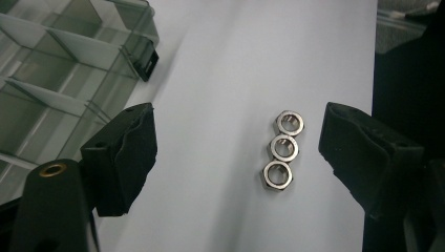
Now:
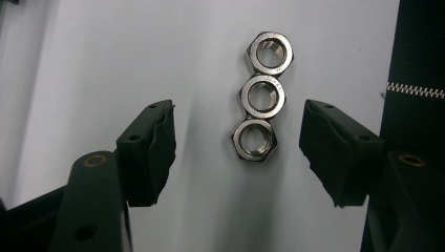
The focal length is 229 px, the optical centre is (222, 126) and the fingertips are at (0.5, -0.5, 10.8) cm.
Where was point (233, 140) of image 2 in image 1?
[263, 173]
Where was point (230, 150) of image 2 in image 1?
[259, 182]
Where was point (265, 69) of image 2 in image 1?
[286, 131]
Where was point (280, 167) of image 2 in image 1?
[295, 198]
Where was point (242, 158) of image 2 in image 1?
[269, 185]
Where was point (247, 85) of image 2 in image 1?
[274, 140]
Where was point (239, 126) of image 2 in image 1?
[268, 164]
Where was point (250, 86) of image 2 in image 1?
[276, 140]
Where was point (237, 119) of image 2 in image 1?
[266, 161]
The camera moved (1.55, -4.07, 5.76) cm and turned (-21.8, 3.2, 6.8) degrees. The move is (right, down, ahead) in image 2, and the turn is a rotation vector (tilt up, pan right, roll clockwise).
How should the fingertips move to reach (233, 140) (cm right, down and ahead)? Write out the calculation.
Match in image 1: (263, 173)
Lens distortion: small
Corrected for the turn = (263, 173) rotated by (21.8, -3.2, -6.8) degrees = (250, 81)
Parallax in y = 81 - 140 = -59 px
Pixels from centre = 81 - 126 = -45 px
Depth = (focal length · move down - pixels from centre · move ahead) / parallax = (229 · (-4.07) - (-45) · 5.76) / (-59) = (-932.03 - (-259.2)) / (-59) = -672.83 / (-59) = 11.4 cm
Right of the camera = (x - centre x) · depth / focal length = (233 - 222) · 11.4 / 229 = 0.5 cm
Down from the camera = (y - centre y) · depth / focal length = (140 - 126) · 11.4 / 229 = 0.7 cm
Offset = (right, down, depth) - fingertips = (0.5, 0.7, 11.4) - (0.5, -0.5, 10.8) = (0.0, 1.2, 0.6) cm
Between the fingers? maybe
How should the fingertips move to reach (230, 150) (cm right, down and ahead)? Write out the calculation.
Match in image 1: (259, 182)
Lens distortion: small
Corrected for the turn = (259, 182) rotated by (21.8, -3.2, -6.8) degrees = (246, 90)
Parallax in y = 90 - 150 = -60 px
Pixels from centre = 90 - 126 = -36 px
Depth = (focal length · move down - pixels from centre · move ahead) / parallax = (229 · (-4.07) - (-36) · 5.76) / (-60) = (-932.03 - (-207.36)) / (-60) = -724.67 / (-60) = 12.1 cm
Right of the camera = (x - centre x) · depth / focal length = (230 - 222) · 12.1 / 229 = 0.4 cm
Down from the camera = (y - centre y) · depth / focal length = (150 - 126) · 12.1 / 229 = 1.3 cm
Offset = (right, down, depth) - fingertips = (0.4, 1.3, 12.1) - (0.5, -0.5, 10.8) = (-0.1, 1.8, 1.3) cm
Between the fingers? no
